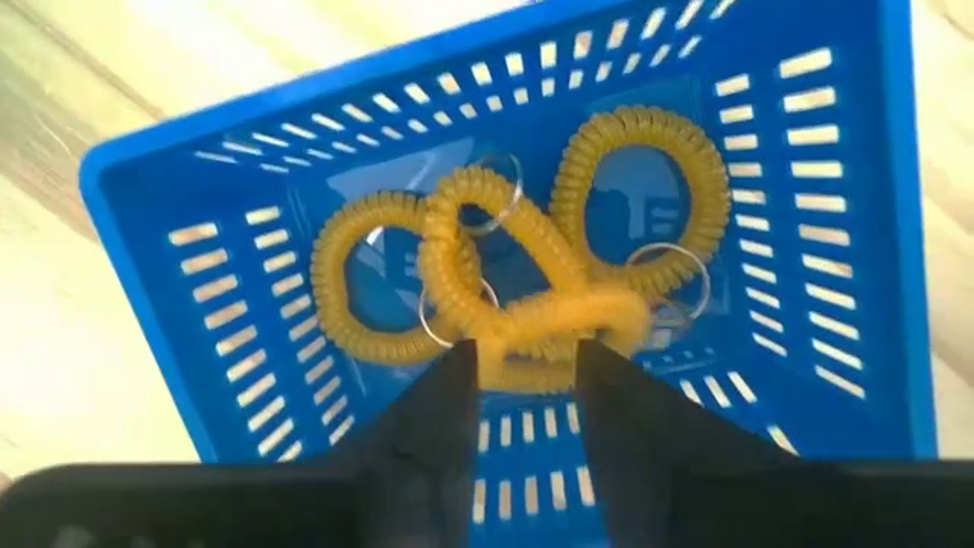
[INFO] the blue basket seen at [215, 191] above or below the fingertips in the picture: above
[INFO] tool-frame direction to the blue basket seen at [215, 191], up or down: up
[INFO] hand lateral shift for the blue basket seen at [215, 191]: 8 cm left
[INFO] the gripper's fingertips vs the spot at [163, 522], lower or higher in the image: higher
